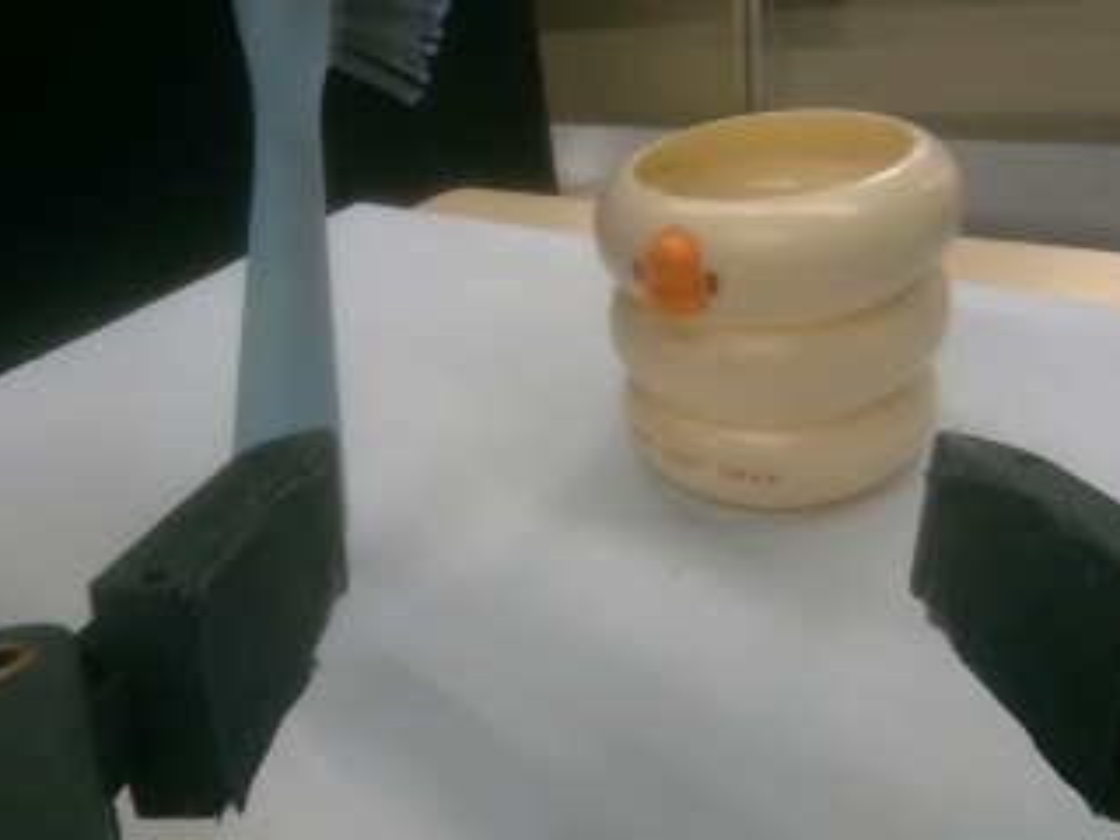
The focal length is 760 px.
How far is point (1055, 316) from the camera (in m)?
0.301
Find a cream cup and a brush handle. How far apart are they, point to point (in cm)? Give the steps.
Cream cup: at (778, 218), depth ≈ 18.6 cm
Brush handle: at (288, 344), depth ≈ 17.4 cm
Gap across the image ≈ 12.0 cm
Depth gap = 18.6 − 17.4 = 1.2 cm
Total distance = √(gap across the image² + depth gap²) = √(12.0² + 1.2²) = 12.1 cm
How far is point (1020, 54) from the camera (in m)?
1.338
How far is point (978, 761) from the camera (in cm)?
16.7
